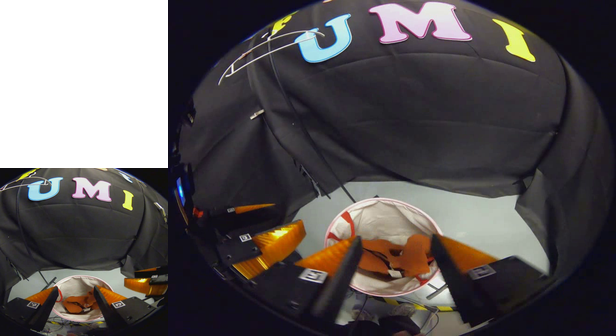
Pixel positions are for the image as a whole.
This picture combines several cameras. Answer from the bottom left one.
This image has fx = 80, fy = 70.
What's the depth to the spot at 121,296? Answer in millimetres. 83
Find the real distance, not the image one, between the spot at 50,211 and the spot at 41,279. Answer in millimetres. 940
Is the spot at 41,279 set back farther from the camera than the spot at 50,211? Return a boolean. True
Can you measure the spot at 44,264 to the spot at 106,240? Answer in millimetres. 774
